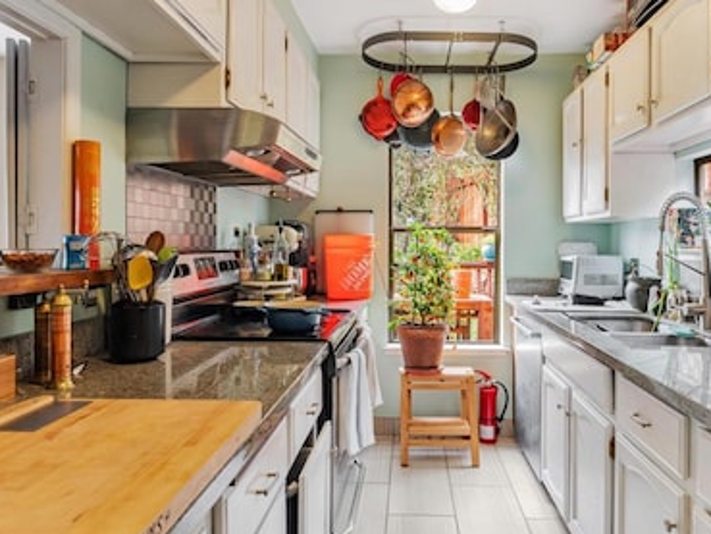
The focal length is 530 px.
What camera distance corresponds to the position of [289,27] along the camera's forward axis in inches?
109

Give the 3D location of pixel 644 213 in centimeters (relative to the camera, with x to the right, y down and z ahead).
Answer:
(153, -29, 270)

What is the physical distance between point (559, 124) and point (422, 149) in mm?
959

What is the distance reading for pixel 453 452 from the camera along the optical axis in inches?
128

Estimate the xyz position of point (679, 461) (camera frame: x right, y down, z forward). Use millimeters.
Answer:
(784, 468, 1253)

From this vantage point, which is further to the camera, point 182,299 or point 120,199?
point 182,299

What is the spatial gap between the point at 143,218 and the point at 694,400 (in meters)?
1.80

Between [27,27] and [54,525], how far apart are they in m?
1.28

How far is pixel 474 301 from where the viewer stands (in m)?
3.70

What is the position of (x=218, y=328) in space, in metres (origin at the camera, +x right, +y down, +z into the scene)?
(-0.53, 0.24, 2.15)

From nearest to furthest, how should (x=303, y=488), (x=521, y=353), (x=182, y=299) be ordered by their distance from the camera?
(x=303, y=488) → (x=182, y=299) → (x=521, y=353)

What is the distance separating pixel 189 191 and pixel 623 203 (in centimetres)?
215

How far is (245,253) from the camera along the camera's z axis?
9.96 ft

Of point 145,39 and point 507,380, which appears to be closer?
point 145,39

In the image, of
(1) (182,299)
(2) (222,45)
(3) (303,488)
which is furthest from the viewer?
(1) (182,299)

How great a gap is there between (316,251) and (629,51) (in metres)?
2.16

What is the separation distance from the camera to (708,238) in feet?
6.26

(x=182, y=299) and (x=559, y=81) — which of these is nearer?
(x=182, y=299)

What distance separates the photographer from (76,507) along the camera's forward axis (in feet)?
2.18

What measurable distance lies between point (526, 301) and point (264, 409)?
7.82 feet

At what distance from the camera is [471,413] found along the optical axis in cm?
297

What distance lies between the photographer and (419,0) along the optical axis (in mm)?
2782

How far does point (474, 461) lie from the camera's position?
2.99m
